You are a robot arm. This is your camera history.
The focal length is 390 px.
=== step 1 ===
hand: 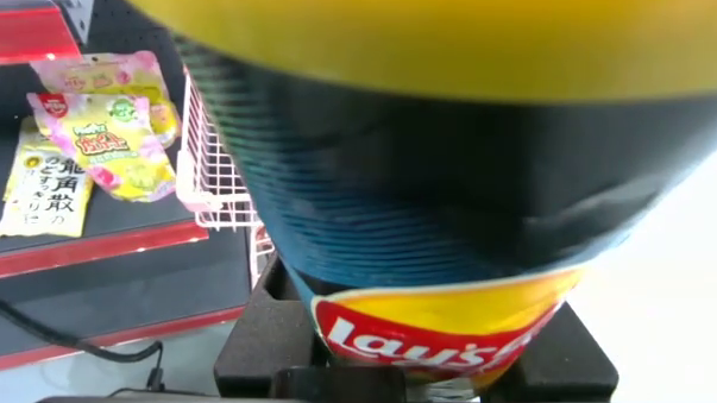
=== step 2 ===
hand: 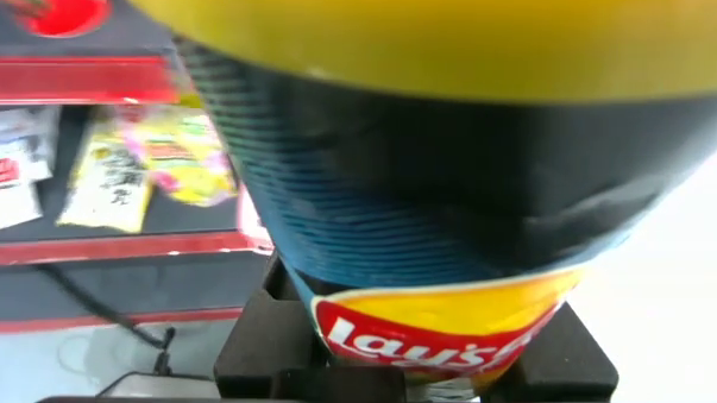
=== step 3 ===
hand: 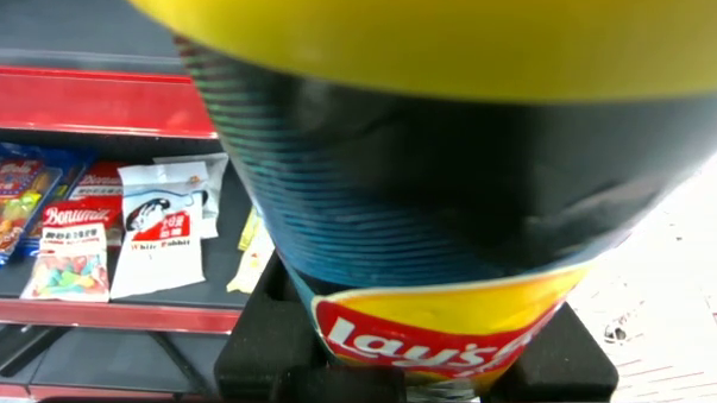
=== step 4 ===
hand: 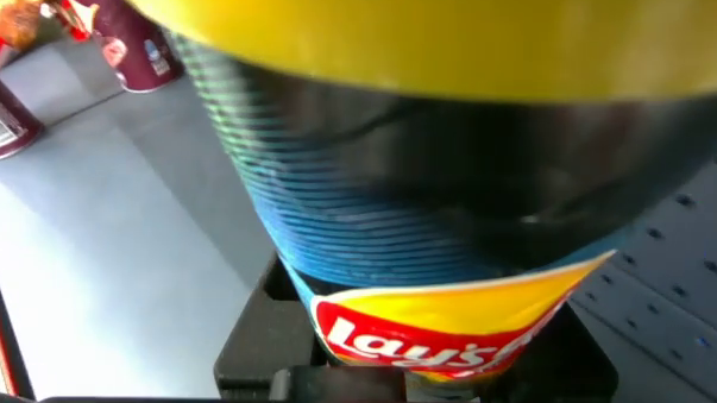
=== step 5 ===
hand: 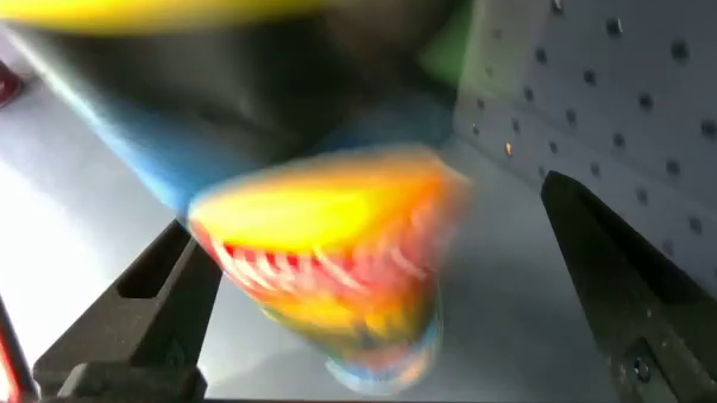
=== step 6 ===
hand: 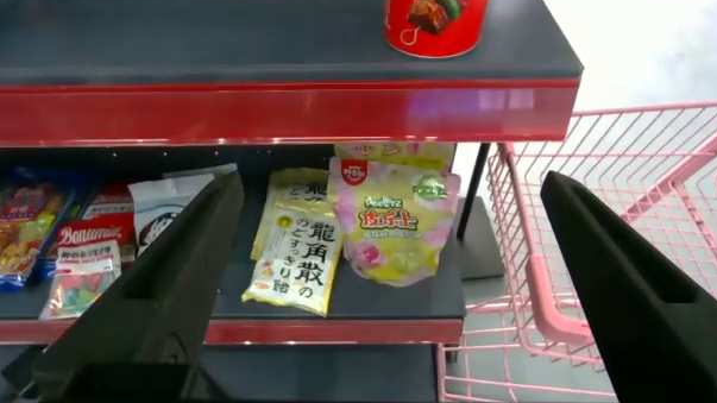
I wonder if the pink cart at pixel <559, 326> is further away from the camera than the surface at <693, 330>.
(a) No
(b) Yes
b
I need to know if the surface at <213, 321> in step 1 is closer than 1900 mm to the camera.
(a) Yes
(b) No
a
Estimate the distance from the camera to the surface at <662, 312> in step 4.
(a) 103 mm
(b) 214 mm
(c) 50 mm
b
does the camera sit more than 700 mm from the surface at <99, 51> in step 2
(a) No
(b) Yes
a
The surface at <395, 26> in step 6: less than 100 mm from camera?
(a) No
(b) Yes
a
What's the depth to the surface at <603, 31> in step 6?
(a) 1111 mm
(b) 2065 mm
b
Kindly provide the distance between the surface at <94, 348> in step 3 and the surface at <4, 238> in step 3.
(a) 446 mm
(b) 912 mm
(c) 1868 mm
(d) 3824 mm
a
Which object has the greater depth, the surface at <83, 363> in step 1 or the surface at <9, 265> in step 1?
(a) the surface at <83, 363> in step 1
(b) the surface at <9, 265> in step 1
a
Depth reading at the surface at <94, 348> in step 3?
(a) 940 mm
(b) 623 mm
a
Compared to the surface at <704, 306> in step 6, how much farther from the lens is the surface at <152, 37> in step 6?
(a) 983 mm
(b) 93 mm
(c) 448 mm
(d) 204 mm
d
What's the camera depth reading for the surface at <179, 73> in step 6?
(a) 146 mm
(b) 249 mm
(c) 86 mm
b
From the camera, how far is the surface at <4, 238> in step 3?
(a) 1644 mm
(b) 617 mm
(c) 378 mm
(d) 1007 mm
b
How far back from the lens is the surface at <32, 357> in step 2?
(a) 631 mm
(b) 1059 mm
b
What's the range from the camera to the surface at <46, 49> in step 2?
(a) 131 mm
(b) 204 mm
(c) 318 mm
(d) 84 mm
c
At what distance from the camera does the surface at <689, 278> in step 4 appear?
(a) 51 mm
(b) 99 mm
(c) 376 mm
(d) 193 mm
d
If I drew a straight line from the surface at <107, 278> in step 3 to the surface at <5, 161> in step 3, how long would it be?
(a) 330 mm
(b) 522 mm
a
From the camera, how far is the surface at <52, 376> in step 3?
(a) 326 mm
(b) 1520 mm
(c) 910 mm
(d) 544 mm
c
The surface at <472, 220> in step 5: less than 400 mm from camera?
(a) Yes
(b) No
a
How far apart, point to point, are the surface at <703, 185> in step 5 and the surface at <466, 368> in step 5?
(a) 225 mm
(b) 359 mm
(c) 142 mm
c
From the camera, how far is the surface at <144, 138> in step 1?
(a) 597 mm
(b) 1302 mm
a
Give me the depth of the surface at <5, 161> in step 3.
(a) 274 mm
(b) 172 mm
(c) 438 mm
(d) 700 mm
d
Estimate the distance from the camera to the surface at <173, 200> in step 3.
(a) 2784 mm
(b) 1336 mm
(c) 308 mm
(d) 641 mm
d
